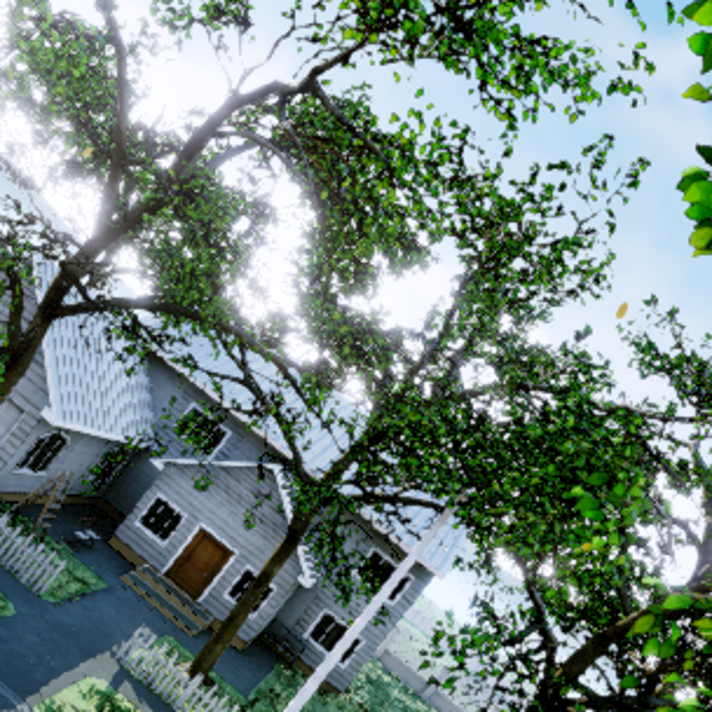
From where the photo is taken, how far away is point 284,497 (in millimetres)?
25132

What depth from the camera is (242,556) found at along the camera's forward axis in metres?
25.1

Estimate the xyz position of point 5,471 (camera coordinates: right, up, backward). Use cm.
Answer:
(-1009, -351, -2150)

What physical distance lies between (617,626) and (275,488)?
1387 centimetres

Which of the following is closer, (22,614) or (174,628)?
(22,614)

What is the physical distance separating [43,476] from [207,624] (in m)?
7.08

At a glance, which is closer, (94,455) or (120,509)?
(94,455)

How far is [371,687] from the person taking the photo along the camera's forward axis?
3168 cm

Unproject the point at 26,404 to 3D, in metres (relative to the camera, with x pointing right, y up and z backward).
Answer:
(-9.37, -1.57, -21.58)

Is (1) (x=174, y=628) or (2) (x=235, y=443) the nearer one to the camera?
(1) (x=174, y=628)

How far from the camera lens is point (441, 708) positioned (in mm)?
36829

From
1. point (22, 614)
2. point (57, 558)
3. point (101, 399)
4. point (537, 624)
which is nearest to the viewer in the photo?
point (537, 624)

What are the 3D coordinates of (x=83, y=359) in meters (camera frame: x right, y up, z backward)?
(-8.51, -0.35, -23.84)

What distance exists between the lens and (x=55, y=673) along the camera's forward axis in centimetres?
1565

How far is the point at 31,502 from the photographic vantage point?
21902 millimetres

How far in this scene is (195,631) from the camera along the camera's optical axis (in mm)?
22993

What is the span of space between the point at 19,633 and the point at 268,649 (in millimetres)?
12422

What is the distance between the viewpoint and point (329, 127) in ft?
54.0

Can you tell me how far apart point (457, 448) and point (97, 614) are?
36.9 feet

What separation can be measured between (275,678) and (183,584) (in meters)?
4.54

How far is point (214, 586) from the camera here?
24.9m

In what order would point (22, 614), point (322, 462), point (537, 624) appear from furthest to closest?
1. point (322, 462)
2. point (22, 614)
3. point (537, 624)

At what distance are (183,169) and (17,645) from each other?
10.8 m
